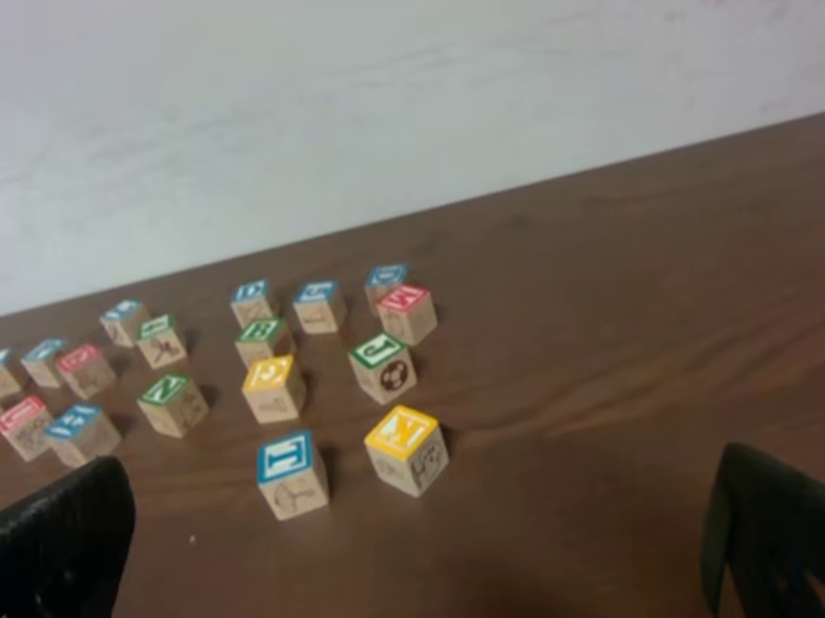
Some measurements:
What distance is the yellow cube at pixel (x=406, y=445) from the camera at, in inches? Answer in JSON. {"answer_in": 11.6}
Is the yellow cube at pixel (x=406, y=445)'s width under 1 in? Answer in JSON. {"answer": false}
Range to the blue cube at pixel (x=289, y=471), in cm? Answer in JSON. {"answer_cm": 29.8}
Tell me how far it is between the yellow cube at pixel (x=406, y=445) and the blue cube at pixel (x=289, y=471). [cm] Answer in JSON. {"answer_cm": 6.2}
